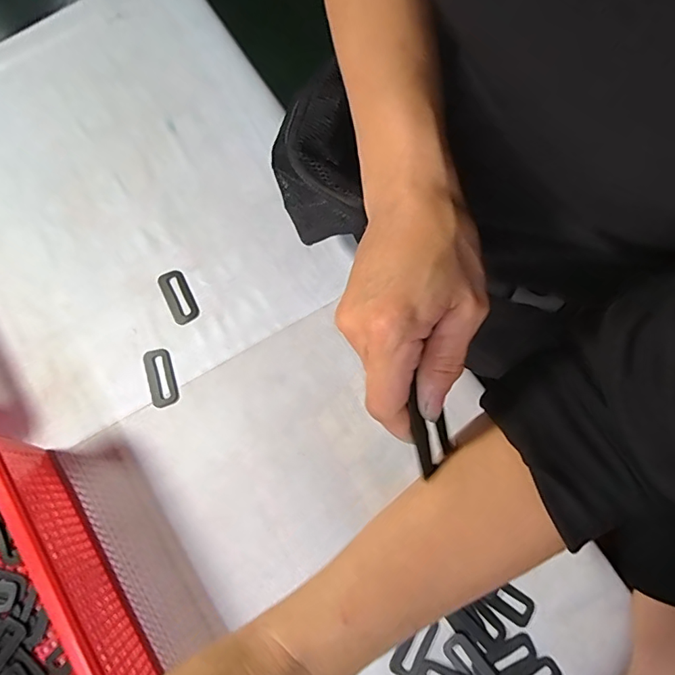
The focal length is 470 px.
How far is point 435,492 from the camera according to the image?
230 mm

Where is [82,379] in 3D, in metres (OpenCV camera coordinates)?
(-0.266, 0.044, 0.495)

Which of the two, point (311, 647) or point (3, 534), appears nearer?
point (311, 647)

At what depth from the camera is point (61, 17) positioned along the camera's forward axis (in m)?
0.593

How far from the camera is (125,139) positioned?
1.826 ft

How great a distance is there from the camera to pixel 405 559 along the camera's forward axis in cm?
21.7

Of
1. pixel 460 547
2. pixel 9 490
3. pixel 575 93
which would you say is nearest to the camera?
pixel 575 93

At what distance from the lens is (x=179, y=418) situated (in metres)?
0.488

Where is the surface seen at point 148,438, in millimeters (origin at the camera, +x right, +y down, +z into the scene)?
(-194, 104, 485)

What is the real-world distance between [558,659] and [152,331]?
509mm

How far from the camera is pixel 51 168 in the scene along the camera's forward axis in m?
0.543

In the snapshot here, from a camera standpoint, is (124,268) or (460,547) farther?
(124,268)

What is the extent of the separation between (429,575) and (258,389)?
0.310m

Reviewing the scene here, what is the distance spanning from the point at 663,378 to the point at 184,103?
57.4 cm

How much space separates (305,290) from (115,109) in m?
0.322

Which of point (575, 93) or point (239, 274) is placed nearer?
point (575, 93)

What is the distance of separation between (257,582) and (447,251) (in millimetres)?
394

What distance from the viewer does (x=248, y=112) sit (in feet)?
1.842

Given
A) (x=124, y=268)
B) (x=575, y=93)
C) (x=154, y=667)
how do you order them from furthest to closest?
(x=124, y=268) > (x=154, y=667) > (x=575, y=93)

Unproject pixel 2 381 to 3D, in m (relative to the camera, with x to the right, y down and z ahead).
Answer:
(-0.354, 0.047, 0.499)

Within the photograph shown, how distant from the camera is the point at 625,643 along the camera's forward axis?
1.432 feet

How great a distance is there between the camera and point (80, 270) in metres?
0.517

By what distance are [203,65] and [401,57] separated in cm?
43.9
